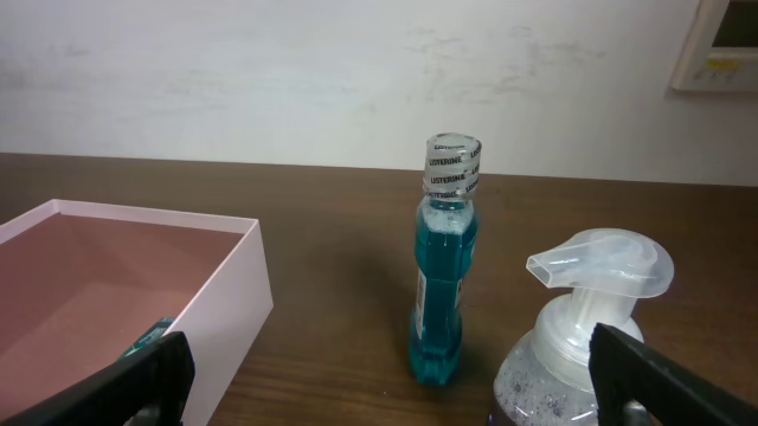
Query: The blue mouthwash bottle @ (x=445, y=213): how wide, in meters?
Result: 0.032 meters
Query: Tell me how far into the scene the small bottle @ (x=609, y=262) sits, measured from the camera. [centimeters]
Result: 13.9 centimeters
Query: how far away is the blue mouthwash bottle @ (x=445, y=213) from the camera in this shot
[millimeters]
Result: 217 millimeters
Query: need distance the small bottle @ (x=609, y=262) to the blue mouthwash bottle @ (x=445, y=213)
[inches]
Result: 3.6 inches
